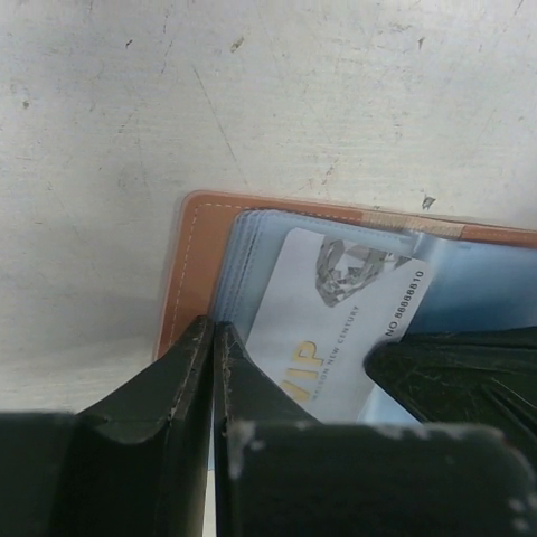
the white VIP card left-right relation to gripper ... right
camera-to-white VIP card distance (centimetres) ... 16.0
